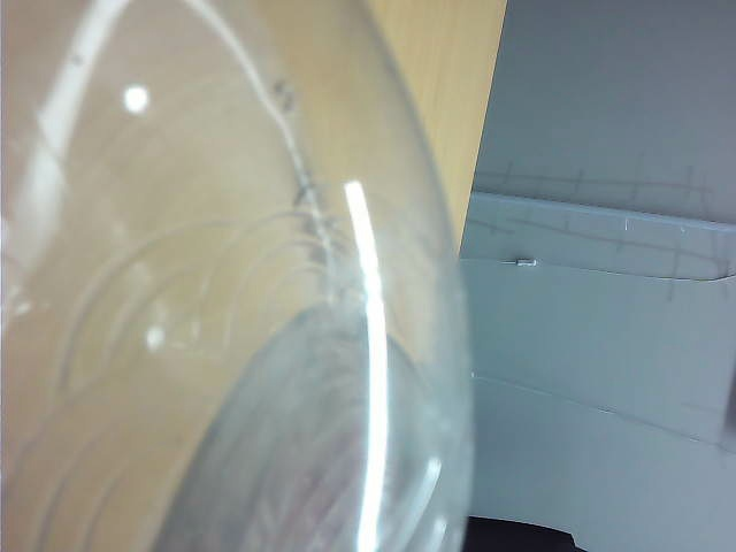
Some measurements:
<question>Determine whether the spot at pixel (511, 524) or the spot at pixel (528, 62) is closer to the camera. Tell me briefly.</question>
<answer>The spot at pixel (511, 524), I think.</answer>
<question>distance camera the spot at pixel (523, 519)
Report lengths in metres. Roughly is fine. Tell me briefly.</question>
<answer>Maybe 1.8m.</answer>
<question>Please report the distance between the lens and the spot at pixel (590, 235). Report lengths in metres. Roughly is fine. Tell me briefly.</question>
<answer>Around 1.7m.</answer>
